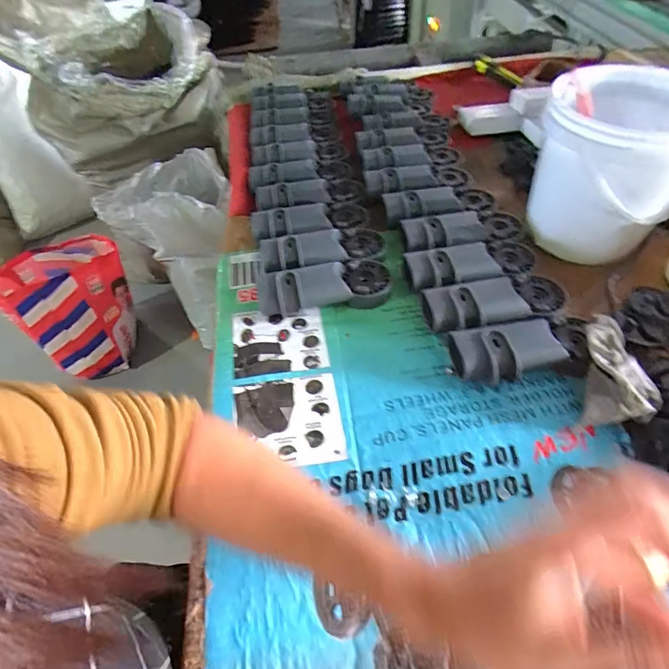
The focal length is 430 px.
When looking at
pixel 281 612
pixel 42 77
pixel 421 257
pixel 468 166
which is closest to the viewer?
pixel 281 612

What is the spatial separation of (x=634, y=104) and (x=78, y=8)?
1.759m

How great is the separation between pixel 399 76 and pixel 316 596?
3.232ft

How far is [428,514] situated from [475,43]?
1.284 meters

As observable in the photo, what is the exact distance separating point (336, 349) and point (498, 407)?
0.597ft

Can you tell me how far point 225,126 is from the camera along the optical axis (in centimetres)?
104.0

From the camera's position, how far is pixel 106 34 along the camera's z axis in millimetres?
1063

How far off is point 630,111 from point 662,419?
39.6 centimetres

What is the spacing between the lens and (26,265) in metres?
1.247

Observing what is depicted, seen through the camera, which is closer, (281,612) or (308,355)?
(281,612)

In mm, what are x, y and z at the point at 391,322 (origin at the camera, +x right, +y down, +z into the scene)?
(67, -14, 506)

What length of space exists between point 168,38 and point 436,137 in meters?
0.760

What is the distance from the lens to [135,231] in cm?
111.5

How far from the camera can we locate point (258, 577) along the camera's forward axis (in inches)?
13.18

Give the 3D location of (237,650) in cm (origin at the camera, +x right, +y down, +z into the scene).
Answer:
(-6.9, 22.5, 30.7)

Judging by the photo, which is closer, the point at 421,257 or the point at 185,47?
the point at 421,257

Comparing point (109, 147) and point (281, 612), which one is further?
point (109, 147)

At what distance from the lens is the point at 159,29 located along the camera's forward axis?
1017 millimetres

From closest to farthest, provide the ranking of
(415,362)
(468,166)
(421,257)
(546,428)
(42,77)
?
(546,428), (415,362), (421,257), (468,166), (42,77)

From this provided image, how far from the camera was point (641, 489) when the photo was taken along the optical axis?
193 millimetres

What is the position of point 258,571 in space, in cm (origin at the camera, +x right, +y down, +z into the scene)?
(-5.9, 18.5, 33.8)

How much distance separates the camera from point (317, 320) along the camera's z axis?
0.516 m

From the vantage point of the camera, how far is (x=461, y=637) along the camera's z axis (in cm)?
19.1
